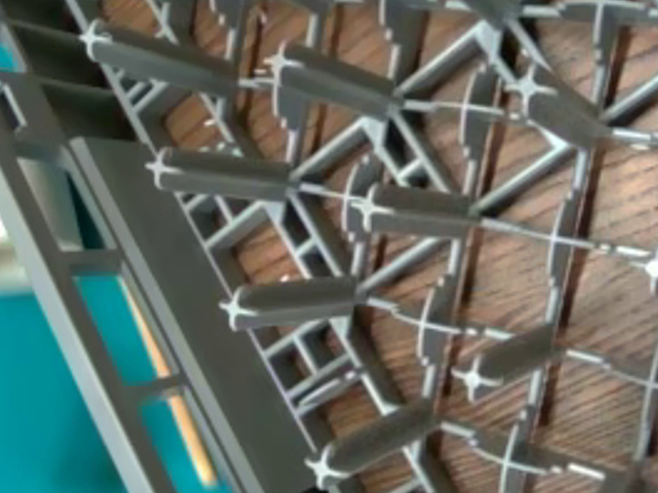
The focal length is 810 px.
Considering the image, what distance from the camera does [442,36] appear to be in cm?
30.4

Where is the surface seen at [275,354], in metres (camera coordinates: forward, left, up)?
(0.325, 0.022, -0.044)

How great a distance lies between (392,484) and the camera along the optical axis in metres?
0.315

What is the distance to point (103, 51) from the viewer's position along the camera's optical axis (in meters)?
0.269

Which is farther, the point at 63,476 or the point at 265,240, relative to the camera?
the point at 63,476

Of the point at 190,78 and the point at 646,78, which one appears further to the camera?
the point at 190,78

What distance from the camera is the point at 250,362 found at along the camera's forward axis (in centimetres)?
31.7

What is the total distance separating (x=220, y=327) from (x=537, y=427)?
0.406ft

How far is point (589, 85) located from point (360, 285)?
10.7cm

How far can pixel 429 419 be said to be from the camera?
0.286 meters

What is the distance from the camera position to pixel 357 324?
12.62 inches

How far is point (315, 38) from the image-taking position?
12.40 inches

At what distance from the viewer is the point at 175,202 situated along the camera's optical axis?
1.121 feet

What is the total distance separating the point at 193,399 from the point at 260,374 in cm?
3.9

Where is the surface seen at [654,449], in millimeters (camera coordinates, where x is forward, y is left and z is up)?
(269, -108, -68)

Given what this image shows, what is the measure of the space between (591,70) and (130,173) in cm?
18.1

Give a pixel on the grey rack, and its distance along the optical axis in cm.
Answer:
(357, 133), 30.8 cm

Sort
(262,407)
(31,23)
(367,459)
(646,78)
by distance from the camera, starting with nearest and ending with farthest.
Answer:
(367,459)
(646,78)
(262,407)
(31,23)
